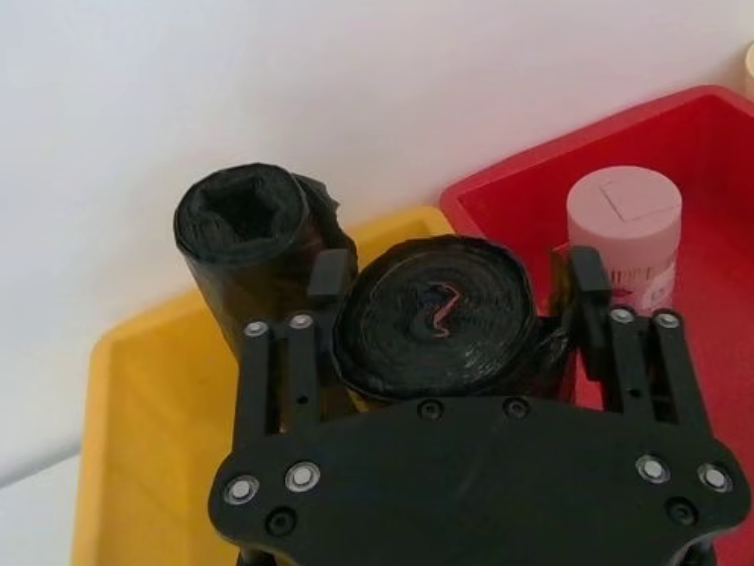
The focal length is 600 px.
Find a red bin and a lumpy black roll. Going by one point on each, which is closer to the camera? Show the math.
Red bin: at (747, 181), depth ~ 34.6 cm
Lumpy black roll: at (433, 346), depth ~ 15.0 cm
Depths: 15.0 < 34.6
Closer: lumpy black roll
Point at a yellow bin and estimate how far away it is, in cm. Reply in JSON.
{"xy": [123, 431], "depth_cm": 26.0}
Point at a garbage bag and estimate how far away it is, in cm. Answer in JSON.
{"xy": [252, 226], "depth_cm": 18.0}
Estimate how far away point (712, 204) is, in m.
0.369
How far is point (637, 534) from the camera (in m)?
0.095
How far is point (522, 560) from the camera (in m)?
0.091
